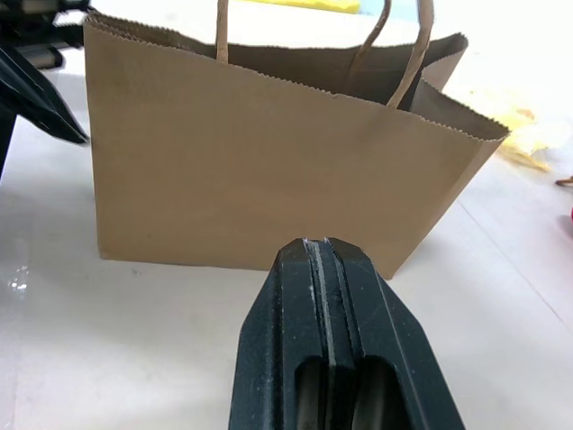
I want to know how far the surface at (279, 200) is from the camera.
19.1 cm, roughly.
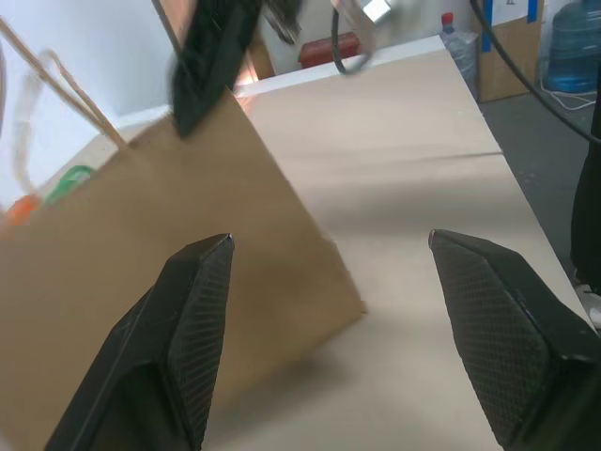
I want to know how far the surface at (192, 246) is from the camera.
8.7 cm, roughly.
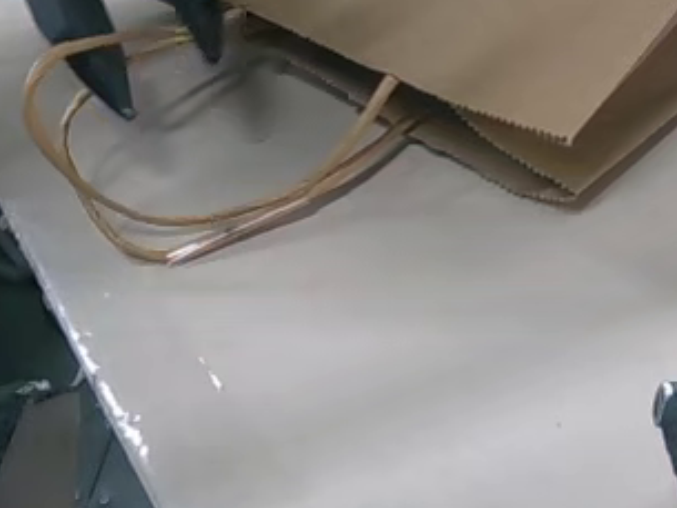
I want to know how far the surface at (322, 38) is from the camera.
27.4 cm, roughly.
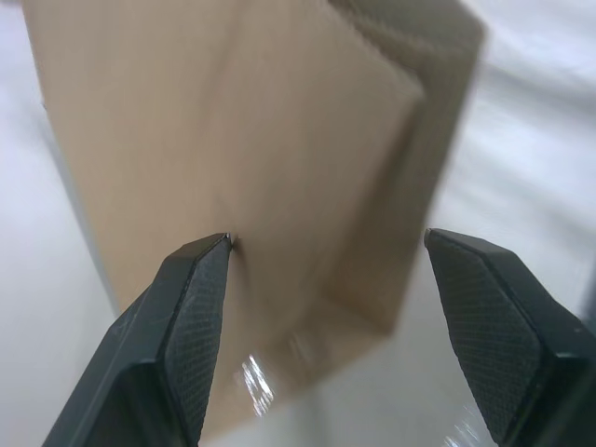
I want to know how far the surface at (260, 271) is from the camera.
9.4 cm, roughly.
